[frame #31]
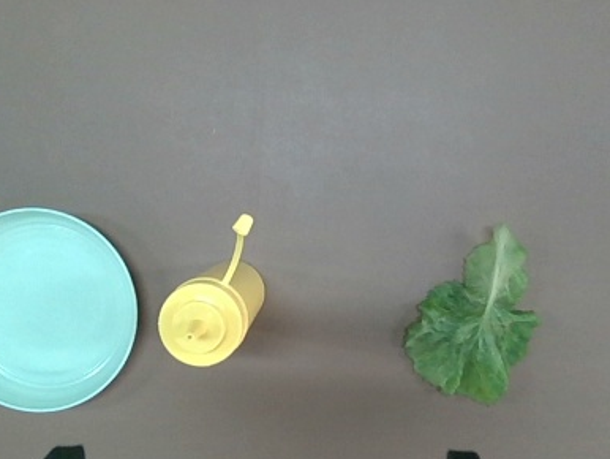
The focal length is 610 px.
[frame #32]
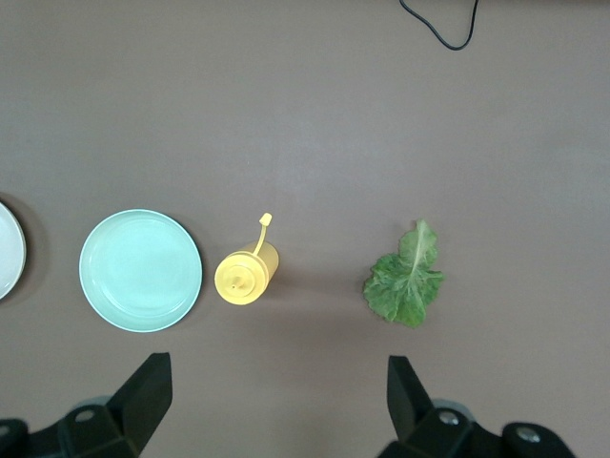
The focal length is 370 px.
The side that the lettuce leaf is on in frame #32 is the right.
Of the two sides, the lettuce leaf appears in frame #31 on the right.
